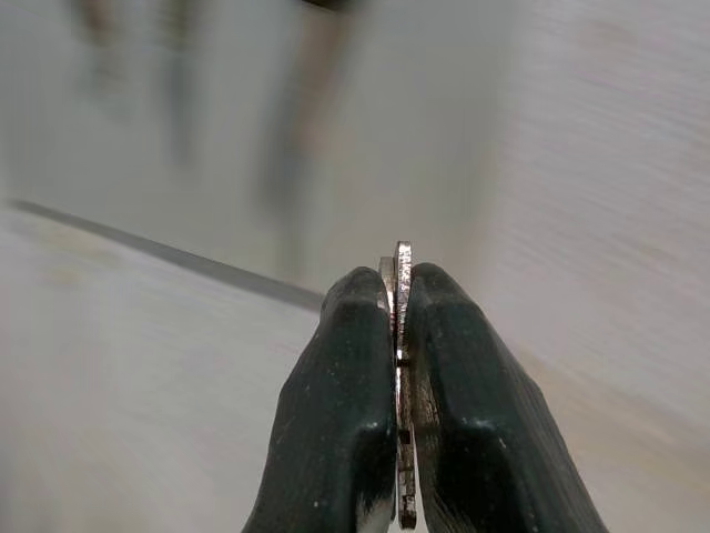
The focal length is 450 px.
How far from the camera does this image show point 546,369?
7.04 inches

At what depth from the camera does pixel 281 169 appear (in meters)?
0.198

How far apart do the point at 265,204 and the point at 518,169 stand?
109mm

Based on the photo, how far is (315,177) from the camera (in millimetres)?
191

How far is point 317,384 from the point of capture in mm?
63

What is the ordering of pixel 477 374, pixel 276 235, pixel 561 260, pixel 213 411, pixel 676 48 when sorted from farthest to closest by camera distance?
pixel 213 411 → pixel 276 235 → pixel 561 260 → pixel 676 48 → pixel 477 374

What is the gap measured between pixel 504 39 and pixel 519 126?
2.8 centimetres

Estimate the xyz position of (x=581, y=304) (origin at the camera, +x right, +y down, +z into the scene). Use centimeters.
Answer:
(8.3, 1.6, 16.6)

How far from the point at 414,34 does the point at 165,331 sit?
8.36 inches

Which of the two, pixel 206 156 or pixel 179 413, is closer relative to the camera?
pixel 206 156

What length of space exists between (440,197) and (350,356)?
0.118 metres

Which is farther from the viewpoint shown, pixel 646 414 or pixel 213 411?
pixel 213 411

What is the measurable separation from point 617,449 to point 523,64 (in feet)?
0.485

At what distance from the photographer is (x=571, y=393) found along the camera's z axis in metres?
0.178

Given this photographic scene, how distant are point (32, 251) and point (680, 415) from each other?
14.63 inches

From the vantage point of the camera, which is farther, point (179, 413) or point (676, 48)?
point (179, 413)

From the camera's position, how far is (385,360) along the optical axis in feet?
0.221

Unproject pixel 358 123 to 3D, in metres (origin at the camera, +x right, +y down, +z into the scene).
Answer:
(0.002, -0.053, 0.175)

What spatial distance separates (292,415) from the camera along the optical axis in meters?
0.061

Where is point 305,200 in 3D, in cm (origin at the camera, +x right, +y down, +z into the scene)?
(-2.1, -2.6, 19.7)

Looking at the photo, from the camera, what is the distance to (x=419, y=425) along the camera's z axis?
71 millimetres

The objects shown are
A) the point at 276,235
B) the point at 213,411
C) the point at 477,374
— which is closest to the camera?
the point at 477,374

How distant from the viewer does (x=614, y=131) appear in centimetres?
14.7
